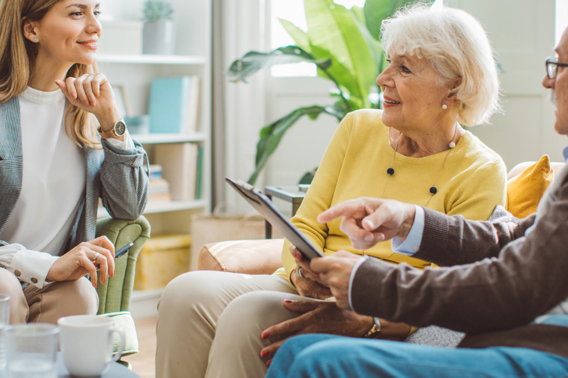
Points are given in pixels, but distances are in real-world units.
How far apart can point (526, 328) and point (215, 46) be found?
2980 mm

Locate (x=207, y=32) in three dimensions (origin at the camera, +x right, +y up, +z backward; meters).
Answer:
(-0.38, 0.79, -3.69)

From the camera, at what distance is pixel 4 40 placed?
1.91 meters

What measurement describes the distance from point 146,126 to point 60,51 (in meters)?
1.63

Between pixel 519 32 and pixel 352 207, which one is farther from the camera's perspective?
pixel 519 32

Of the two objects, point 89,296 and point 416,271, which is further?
point 89,296

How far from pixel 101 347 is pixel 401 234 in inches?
24.7

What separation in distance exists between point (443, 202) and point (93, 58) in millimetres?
1014

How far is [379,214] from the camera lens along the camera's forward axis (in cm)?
141

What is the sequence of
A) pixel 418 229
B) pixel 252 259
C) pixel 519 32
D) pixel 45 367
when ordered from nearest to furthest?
pixel 45 367
pixel 418 229
pixel 252 259
pixel 519 32

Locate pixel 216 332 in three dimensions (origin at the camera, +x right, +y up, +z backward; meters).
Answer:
(-0.14, -0.31, -1.57)

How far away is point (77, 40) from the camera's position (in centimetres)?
195

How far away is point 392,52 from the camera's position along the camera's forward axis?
179 centimetres

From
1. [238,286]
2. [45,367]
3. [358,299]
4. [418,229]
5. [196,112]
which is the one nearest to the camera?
[45,367]

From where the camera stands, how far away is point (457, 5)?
116 inches

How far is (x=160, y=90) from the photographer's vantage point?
376 centimetres

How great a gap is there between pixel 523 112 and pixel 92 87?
1.72m

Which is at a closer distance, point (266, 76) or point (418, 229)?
point (418, 229)

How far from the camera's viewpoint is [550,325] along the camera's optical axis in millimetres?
1153

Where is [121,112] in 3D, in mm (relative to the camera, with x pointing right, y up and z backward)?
(-785, 373, -3578)

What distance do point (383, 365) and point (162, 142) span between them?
2.68 meters

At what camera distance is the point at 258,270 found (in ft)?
6.67

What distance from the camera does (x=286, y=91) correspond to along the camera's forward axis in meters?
3.76
